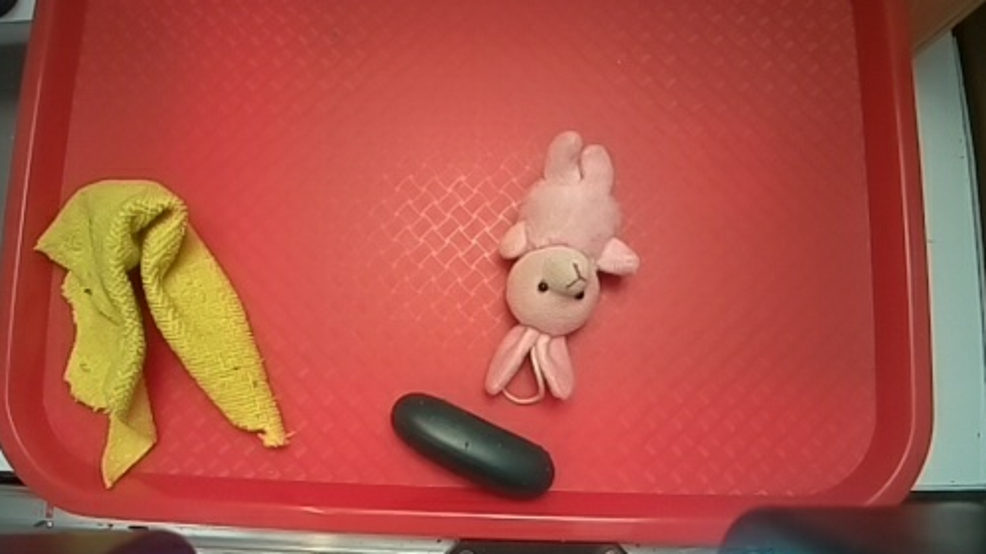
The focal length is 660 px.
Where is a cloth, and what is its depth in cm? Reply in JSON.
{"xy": [206, 323], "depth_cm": 28.2}
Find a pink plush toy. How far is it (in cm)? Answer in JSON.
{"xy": [559, 258], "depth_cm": 27.5}
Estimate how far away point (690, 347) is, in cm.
29.4
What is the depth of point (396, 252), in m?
0.30
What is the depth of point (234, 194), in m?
0.30
